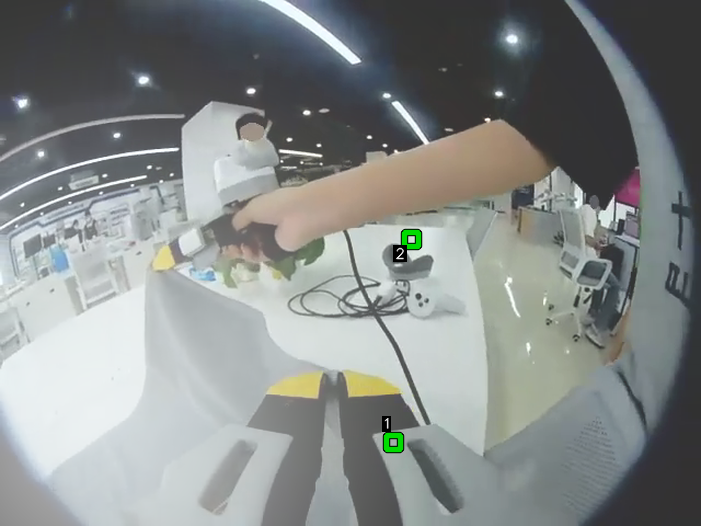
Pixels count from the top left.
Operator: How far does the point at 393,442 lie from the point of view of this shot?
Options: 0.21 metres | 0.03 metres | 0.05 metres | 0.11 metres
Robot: 0.05 metres
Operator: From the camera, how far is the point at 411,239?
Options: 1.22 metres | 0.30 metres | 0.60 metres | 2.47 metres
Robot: 1.22 metres
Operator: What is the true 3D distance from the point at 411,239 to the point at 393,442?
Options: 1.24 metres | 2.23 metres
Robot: 1.24 metres
